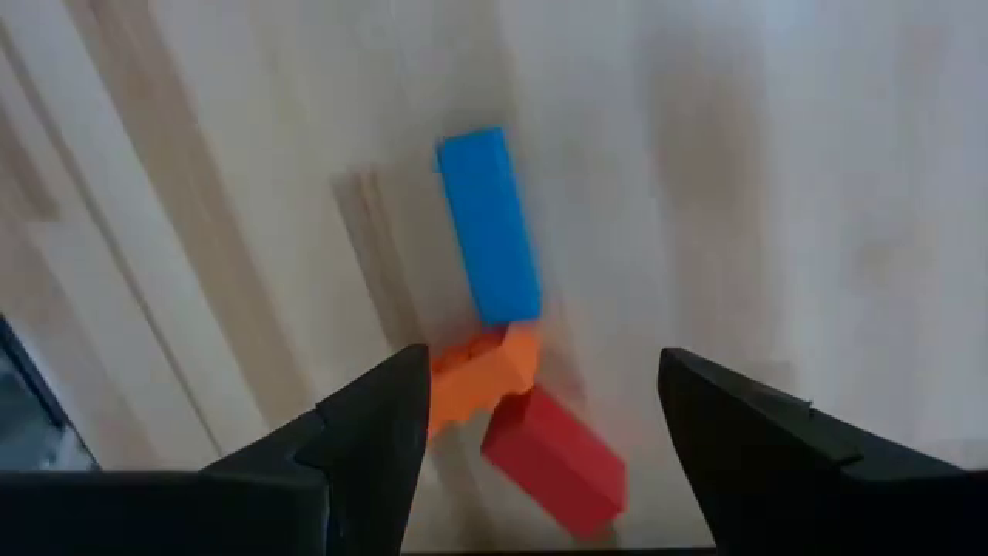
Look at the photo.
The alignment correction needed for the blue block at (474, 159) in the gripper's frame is 20 millimetres to the left and 34 millimetres up.
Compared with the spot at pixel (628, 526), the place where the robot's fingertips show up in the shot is higher.
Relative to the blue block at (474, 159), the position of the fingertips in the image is lower.
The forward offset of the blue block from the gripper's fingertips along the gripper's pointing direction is 87 millimetres.
